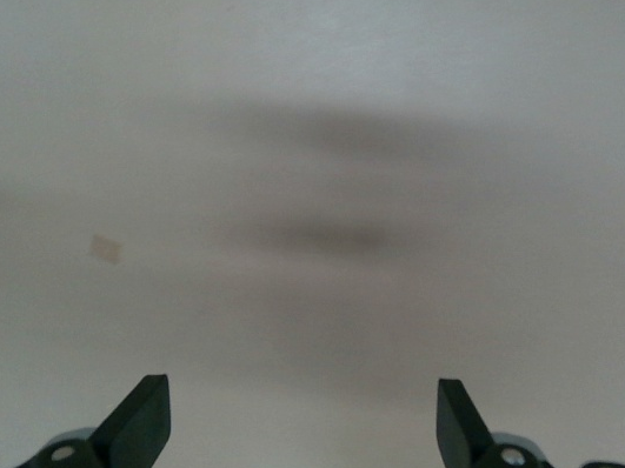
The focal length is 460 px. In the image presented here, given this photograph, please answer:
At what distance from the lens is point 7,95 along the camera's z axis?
426 mm

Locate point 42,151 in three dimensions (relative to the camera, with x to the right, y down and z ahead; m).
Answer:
(-0.255, -0.079, 0.440)

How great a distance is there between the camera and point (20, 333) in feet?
1.674

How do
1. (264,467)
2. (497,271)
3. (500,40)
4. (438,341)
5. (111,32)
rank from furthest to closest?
(264,467) > (438,341) > (497,271) > (111,32) > (500,40)

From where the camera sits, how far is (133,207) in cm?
45.0

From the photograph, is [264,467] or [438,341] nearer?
[438,341]

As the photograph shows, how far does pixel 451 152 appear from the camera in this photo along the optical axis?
1.318 ft

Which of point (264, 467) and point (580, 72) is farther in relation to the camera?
point (264, 467)

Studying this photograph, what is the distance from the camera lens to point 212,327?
485mm

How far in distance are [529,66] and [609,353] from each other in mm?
302

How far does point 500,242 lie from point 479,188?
58 millimetres

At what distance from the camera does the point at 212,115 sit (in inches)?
16.26

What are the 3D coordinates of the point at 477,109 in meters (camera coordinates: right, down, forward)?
(0.144, -0.109, 0.387)

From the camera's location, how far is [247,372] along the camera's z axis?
1.636 ft

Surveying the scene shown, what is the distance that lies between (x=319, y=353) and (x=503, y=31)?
1.152 feet

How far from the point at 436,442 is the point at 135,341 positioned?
34.7 centimetres

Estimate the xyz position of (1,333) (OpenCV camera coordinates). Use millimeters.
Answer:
(-337, 108, 513)

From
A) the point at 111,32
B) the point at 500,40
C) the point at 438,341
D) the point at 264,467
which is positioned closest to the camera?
the point at 500,40

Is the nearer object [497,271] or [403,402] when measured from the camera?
[497,271]

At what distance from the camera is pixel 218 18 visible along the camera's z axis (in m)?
0.386

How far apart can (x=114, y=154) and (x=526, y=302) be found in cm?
42.2

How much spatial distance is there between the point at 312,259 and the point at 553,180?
236 millimetres

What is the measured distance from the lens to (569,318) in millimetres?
442
